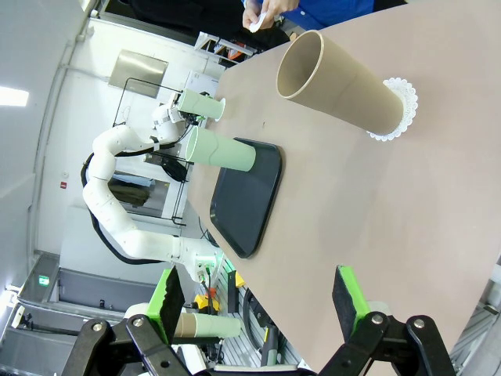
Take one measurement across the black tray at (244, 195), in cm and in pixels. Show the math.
Physical span ≈ 26.5 cm
Opposite edges: (229, 244), (259, 142)
Apparent span = √((259 − 229)² + (244 − 142)²) = 106 px
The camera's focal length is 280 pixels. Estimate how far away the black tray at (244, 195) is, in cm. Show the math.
Distance = focal length × physical span ÷ apparent span = 280 × 26.5 ÷ 106 = 70.0 cm
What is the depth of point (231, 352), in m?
0.898
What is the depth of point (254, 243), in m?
0.600
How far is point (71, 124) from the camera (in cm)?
352.1
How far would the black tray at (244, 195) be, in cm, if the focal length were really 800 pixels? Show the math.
Distance = focal length × physical span ÷ apparent span = 800 × 26.5 ÷ 106 = 200.0 cm
